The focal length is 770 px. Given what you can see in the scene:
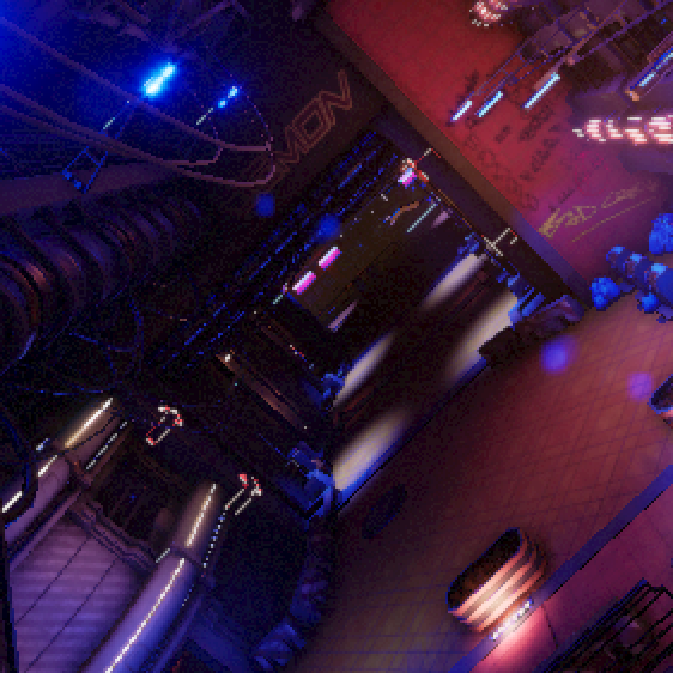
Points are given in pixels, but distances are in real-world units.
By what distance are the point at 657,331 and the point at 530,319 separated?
6109 millimetres

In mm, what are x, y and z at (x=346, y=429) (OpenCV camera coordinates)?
(709, 4331, 37202)

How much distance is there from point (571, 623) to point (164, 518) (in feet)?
50.7

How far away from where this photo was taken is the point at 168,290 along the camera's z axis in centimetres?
2665

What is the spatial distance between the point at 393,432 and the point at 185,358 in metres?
9.04

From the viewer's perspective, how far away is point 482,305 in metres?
34.1

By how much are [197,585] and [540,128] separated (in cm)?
1730

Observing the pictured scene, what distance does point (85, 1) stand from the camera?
12950mm

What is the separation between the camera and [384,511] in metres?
25.6

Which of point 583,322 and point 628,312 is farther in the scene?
point 583,322

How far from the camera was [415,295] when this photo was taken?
47157 mm

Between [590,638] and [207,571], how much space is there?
48.4 ft

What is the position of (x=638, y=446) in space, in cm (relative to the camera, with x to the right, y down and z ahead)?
(679, 242, 1659)

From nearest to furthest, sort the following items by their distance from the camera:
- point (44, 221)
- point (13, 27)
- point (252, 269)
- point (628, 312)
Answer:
point (13, 27)
point (44, 221)
point (628, 312)
point (252, 269)

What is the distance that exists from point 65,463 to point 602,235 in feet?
57.3

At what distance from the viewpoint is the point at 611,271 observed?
23.9 meters

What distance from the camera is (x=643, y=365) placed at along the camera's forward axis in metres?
18.9

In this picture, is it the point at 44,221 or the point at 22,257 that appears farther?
the point at 44,221

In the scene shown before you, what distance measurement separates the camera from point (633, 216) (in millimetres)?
23449

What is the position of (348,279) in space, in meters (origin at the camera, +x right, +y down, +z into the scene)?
(1.67, -6.02, 77.40)

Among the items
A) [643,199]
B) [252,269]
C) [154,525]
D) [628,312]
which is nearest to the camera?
[628,312]

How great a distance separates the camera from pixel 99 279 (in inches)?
593

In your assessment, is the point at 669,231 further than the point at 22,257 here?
Yes
